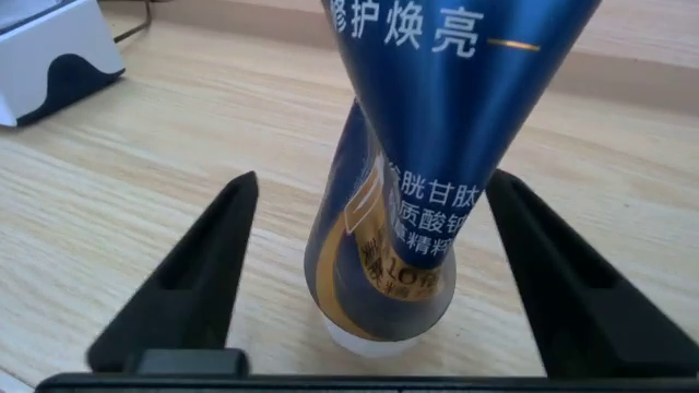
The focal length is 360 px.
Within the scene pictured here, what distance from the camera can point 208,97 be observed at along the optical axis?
301 millimetres

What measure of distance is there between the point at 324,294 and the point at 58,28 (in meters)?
0.304

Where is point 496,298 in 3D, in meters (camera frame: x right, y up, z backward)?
(0.070, -0.046, -0.167)

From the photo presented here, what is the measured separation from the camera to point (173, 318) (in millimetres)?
70

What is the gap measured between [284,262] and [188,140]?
134 mm

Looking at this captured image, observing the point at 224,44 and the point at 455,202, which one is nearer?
the point at 455,202

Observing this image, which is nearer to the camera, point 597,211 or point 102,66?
point 597,211

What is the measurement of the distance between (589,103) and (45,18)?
0.424 m

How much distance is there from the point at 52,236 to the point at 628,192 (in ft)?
1.100

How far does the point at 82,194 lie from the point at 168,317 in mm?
193

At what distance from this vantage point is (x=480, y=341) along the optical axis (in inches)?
5.95

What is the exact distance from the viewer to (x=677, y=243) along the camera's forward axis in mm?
193

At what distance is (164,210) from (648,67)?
0.440 metres

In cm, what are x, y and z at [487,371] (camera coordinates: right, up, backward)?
(5.7, -6.8, -14.3)

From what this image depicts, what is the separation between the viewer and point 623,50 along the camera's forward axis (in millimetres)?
365

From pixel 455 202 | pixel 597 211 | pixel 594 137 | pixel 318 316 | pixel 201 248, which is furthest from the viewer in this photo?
pixel 594 137

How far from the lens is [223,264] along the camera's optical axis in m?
0.089

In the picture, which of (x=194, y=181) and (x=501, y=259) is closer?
(x=501, y=259)

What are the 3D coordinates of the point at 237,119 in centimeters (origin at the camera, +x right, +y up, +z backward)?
(-8.3, 6.2, -27.6)

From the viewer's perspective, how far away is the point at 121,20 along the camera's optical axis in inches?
18.32

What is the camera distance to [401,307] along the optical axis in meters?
0.098

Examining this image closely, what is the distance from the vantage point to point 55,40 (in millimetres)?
266

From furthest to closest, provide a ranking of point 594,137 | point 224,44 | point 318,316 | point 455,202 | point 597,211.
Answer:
1. point 224,44
2. point 594,137
3. point 597,211
4. point 318,316
5. point 455,202
